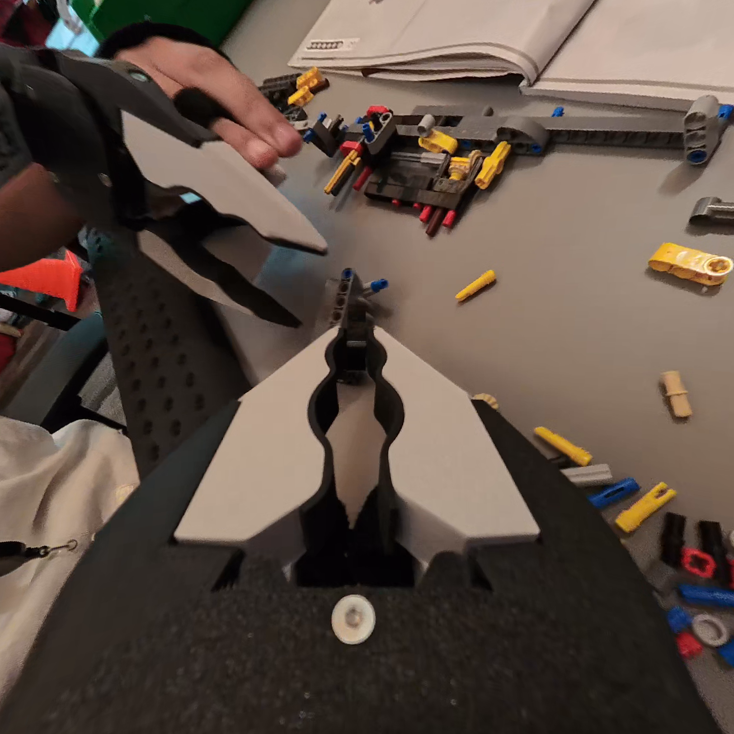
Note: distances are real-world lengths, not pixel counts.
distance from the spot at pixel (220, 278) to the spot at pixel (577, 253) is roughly 0.179m
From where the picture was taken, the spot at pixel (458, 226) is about 0.199m away.
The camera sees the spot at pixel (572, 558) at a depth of 0.061m.
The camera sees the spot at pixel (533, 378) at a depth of 0.156m.
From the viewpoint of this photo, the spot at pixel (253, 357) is 0.247m away.
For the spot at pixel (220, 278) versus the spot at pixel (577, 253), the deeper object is the spot at pixel (220, 278).
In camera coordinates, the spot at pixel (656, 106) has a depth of 0.165m.
